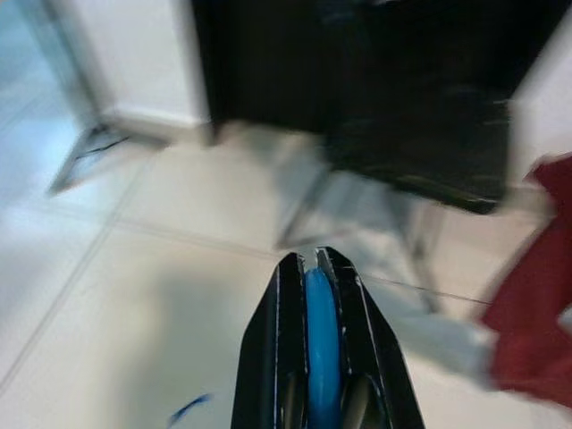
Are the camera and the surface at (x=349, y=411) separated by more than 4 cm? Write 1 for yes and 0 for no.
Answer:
1
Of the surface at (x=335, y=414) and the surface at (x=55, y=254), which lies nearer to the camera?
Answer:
surface at (x=335, y=414)
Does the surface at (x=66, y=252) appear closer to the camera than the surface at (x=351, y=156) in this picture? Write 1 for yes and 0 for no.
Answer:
0
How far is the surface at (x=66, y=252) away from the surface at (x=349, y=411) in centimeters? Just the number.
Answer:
109.8
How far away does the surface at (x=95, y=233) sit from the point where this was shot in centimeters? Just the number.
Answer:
101.2
